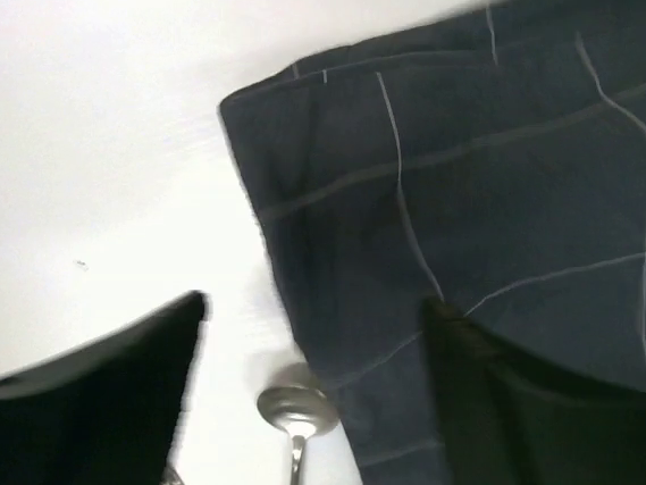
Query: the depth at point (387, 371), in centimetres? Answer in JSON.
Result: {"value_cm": 25.1}
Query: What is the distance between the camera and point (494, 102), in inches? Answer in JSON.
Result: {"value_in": 8.6}
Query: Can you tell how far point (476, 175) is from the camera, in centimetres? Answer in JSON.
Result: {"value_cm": 22.6}
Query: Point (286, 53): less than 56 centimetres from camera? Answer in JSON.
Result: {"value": true}
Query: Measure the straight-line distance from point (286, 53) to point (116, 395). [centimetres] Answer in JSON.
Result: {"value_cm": 19.5}
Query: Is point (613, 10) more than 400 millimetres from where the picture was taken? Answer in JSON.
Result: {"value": false}
